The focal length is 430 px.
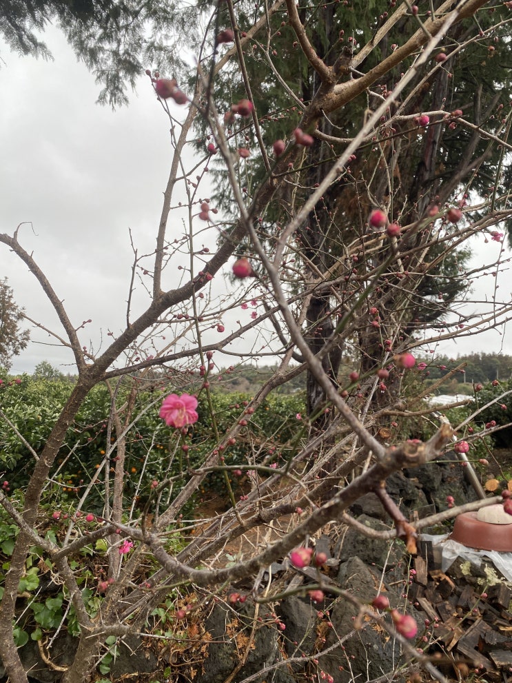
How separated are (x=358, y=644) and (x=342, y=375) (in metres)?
4.86

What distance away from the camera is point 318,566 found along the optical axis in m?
0.92

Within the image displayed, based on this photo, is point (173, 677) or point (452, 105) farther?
point (452, 105)

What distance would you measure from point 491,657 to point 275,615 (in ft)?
5.31

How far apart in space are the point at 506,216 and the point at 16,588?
11.2 feet

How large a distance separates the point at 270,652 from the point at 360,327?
2031mm

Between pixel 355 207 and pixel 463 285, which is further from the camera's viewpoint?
pixel 355 207

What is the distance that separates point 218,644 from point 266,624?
318mm

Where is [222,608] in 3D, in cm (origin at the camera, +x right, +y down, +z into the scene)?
(-19, 157, 255)

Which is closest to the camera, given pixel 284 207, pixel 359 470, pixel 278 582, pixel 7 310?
pixel 284 207

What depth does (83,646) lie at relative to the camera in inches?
78.4

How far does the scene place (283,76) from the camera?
5.25 metres

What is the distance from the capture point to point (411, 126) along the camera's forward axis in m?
4.96

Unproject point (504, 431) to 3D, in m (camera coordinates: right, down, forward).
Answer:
(5.68, 2.05, 9.92)

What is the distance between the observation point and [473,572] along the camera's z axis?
146 inches

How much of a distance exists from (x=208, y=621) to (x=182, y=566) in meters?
1.90

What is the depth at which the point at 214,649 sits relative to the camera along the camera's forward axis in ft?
8.44

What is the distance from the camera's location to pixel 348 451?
10.5 ft

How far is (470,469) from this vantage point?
3.45m

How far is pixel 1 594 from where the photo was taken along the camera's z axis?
2463 mm

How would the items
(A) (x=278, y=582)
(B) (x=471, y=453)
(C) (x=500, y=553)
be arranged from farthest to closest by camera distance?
(B) (x=471, y=453) > (C) (x=500, y=553) > (A) (x=278, y=582)

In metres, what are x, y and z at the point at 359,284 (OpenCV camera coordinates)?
(0.65, -0.36, 2.72)

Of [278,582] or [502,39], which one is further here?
[502,39]
